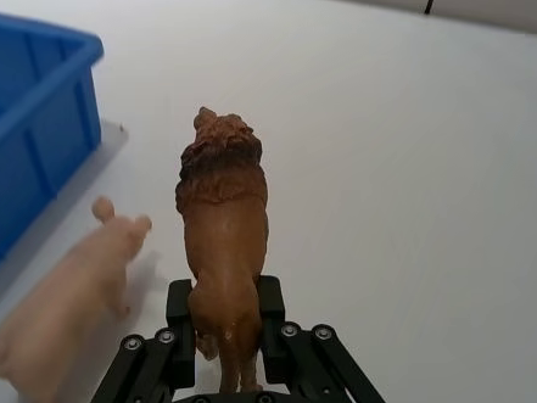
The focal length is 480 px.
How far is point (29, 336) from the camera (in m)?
0.173
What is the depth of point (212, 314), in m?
0.150
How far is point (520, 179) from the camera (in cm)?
29.9
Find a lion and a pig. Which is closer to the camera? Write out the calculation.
Lion: at (221, 208), depth: about 16.1 cm
Pig: at (67, 311), depth: about 18.4 cm
Comparison: 16.1 < 18.4
Closer: lion
